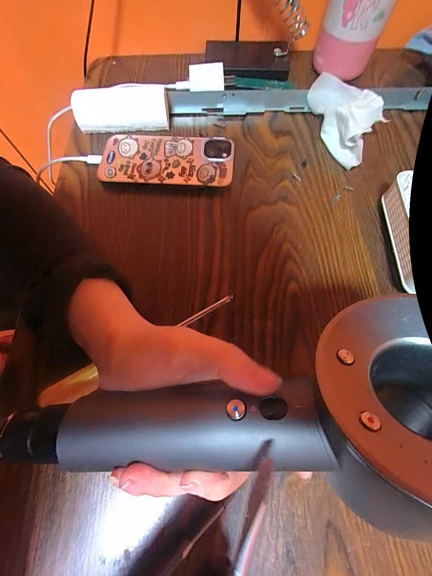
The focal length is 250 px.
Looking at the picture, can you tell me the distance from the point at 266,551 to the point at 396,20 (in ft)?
1.871

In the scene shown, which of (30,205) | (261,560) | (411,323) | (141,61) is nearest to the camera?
(411,323)

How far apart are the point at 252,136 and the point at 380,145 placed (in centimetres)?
14.6

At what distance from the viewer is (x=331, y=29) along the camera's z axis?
281mm

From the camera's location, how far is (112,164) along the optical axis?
269 millimetres

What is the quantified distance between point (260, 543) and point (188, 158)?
0.330 metres

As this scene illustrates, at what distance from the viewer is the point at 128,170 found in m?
0.266

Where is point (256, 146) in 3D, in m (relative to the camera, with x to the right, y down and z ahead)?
(0.047, -0.165, 0.289)

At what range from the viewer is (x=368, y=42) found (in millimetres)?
286

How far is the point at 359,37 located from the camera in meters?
0.278

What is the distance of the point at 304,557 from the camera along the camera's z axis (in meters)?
0.156

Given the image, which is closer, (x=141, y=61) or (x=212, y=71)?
(x=212, y=71)

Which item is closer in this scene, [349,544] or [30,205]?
[349,544]

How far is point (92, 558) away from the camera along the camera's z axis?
0.158 metres

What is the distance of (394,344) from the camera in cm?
10.4

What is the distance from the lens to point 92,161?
0.911 ft

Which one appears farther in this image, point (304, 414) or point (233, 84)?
point (233, 84)

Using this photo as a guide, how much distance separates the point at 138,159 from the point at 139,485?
0.931ft

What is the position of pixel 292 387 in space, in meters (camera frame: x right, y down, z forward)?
(0.036, 0.046, 0.116)

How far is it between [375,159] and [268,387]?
29.6 centimetres

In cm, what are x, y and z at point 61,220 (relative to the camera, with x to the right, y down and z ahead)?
(-15.6, -6.9, 25.0)

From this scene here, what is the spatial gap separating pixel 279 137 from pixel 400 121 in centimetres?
14.7

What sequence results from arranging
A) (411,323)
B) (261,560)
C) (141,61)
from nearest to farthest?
(411,323) → (261,560) → (141,61)
